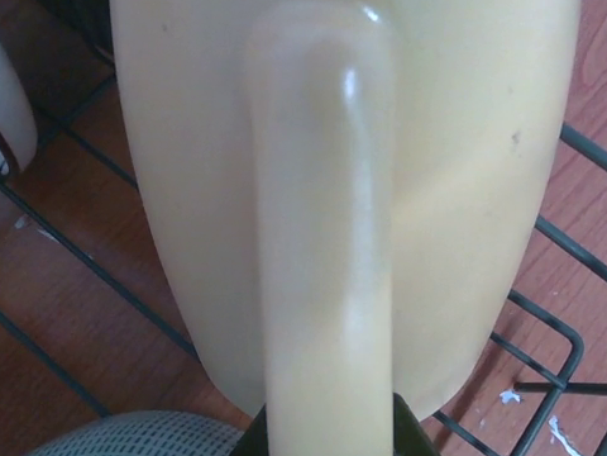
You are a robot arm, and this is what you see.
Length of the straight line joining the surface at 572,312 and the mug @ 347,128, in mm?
My estimate is 159 millimetres.

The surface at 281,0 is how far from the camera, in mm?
About 61 millimetres.

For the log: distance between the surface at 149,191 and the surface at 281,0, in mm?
43 millimetres

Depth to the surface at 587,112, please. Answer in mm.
The camera is 204 millimetres from the surface at 587,112.

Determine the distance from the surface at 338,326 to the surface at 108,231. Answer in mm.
That's roughly 152 millimetres.

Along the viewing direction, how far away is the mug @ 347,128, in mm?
Its depth is about 53 millimetres.

